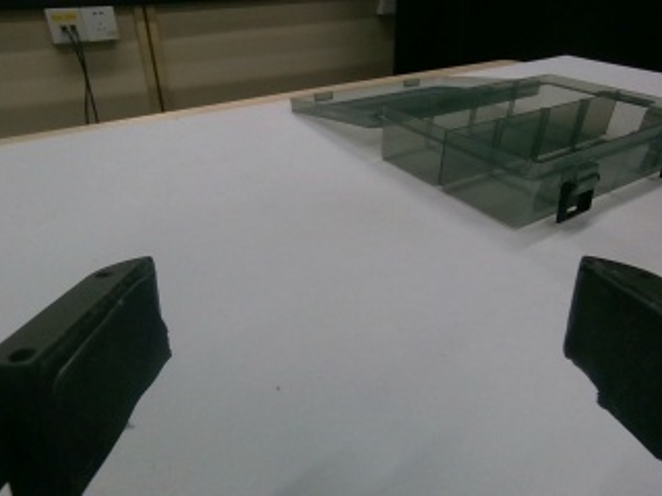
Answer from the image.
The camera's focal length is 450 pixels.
Input: What's the range from the camera to the box at <538, 133>? Roughly is fine.
Output: Relative to the camera, the box at <538, 133> sits at a depth of 33 centimeters.
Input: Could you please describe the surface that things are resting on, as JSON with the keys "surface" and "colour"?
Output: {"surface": "flat tabletop", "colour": "white"}
Input: Please compare the surface at <551, 422> and the surface at <73, 174> and say which is nearer to the camera.
Output: The surface at <551, 422> and the surface at <73, 174> differ in depth, and the closer of them is the surface at <551, 422>.
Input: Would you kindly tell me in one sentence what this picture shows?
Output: An open, see-through grey plastic case with dividers sits on a white table, with two dark gripper fingers in the foreground and a wall with sockets behind.
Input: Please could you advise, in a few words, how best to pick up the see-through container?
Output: Grip its rigid walls gently, supporting the open lid.
Input: Is the surface at <298, 267> more in the foreground than the surface at <158, 151>?
Output: Yes.
